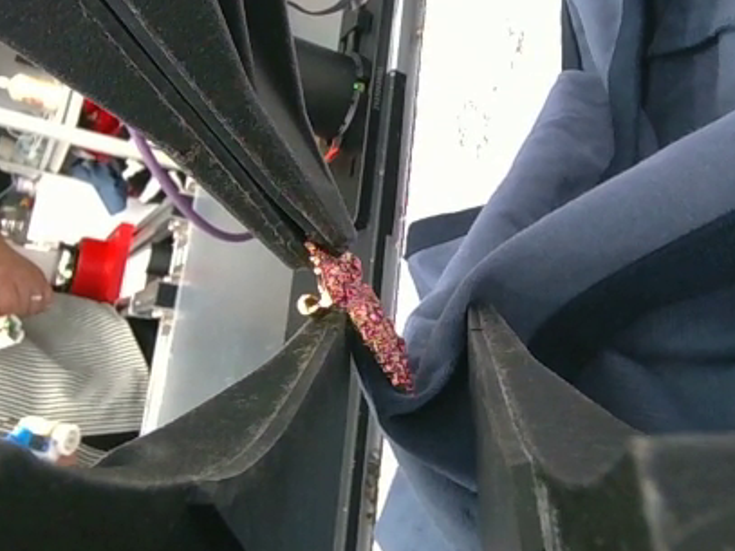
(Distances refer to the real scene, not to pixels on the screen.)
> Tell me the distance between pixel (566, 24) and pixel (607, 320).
roughly 7.4 inches
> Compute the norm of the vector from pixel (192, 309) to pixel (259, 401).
Roughly 29.8 inches.
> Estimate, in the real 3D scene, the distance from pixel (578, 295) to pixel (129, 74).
Straight line: 3.6 inches.
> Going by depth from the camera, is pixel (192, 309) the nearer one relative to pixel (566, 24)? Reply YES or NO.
NO
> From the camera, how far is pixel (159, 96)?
Approximately 4.5 inches.
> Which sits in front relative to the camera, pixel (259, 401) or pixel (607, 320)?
Should be pixel (259, 401).
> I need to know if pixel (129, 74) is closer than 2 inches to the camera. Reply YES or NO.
NO
